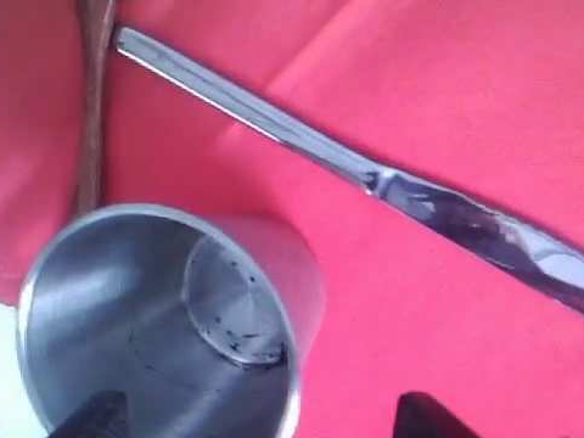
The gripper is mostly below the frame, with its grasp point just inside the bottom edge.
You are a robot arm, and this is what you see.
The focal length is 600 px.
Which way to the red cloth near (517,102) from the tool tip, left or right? right
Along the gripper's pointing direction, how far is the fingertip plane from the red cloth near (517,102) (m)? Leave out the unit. 0.09
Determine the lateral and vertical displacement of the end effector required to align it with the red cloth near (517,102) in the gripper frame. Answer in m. right: 0.08, up: 0.06
